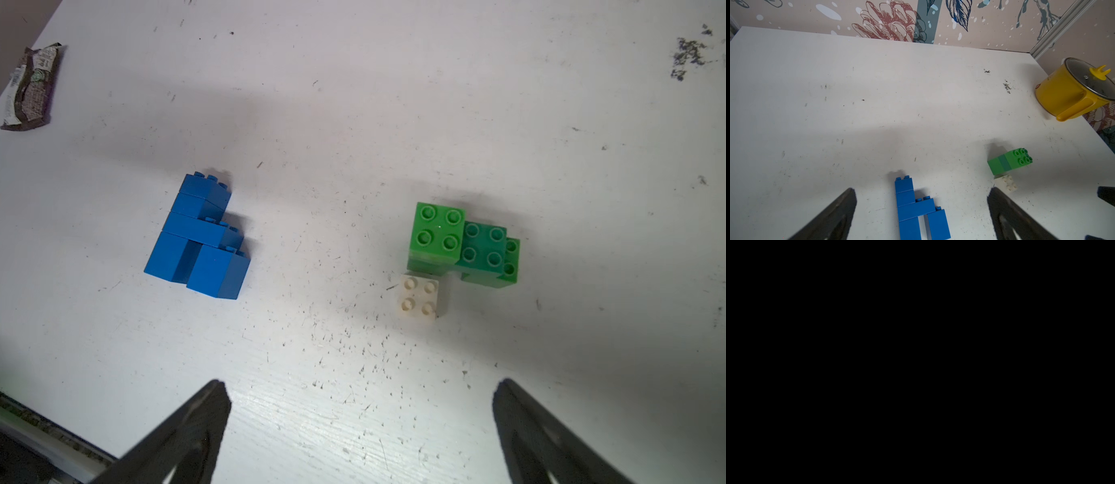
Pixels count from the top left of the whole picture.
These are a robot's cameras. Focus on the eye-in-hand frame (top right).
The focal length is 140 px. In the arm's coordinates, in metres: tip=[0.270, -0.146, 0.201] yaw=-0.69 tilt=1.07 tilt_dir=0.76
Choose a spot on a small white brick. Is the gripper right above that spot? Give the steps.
Small white brick: pixel (1006, 183)
Going straight down, the gripper lands at: (900, 204)
Error right in the image ≈ 0.229 m
Error up in the image ≈ 0.041 m
Image right, in the arm's axes = (cos(yaw), sin(yaw)) = (cos(-0.69), sin(-0.69)) = (0.771, -0.637)
Image up, in the arm's axes = (-sin(yaw), cos(yaw)) = (0.637, 0.771)
Move = error right × image right + error up × image up = 0.229 × (0.771, -0.637) + 0.041 × (0.637, 0.771) = (0.203, -0.114) m
Target = tip + move = (0.270, -0.146) + (0.203, -0.114) = (0.473, -0.260) m
Distance to move = √(0.203² + (-0.114)²) = 0.233 m
Lined up (within 0.02 m)? 0.233 ≥ 0.02, so no
